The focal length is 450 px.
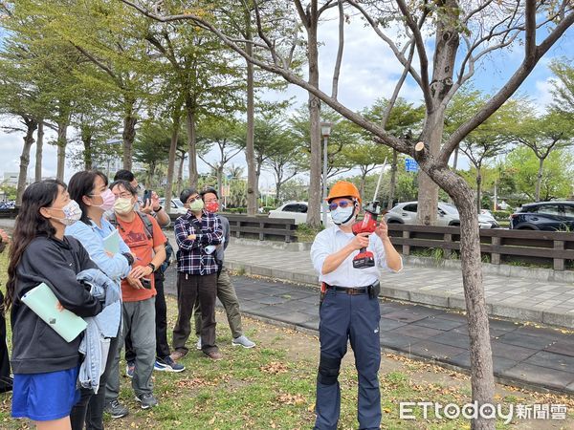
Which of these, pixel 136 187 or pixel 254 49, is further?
pixel 254 49

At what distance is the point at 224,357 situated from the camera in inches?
185

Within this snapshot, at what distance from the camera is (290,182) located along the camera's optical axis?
68.8 metres

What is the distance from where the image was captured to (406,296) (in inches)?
293

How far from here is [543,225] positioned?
531 inches

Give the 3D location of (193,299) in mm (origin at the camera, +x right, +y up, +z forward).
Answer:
(-935, -848, 4547)

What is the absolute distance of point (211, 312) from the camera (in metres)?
4.65

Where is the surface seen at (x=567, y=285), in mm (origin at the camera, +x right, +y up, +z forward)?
(4918, -1232, 7949)

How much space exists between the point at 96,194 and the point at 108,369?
42.0 inches

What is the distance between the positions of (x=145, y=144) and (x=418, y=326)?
36.2 metres

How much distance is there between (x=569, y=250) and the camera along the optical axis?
324 inches

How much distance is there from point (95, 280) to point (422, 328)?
4.55 meters

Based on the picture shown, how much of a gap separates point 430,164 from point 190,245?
2492mm

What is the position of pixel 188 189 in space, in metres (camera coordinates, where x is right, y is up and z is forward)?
(-1.01, 0.26, 4.66)

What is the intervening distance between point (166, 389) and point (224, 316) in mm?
2710

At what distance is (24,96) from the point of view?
73.2ft

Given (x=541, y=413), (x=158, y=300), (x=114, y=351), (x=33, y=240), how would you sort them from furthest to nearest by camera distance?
(x=158, y=300) → (x=541, y=413) → (x=114, y=351) → (x=33, y=240)

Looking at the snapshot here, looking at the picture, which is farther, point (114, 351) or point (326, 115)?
point (326, 115)

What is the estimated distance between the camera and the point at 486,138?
29.0 meters

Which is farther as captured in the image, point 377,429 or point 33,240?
point 377,429

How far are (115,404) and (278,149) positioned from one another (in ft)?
114

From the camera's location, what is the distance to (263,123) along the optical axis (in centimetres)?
3591

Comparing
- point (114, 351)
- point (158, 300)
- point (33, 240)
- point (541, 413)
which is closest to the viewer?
point (33, 240)
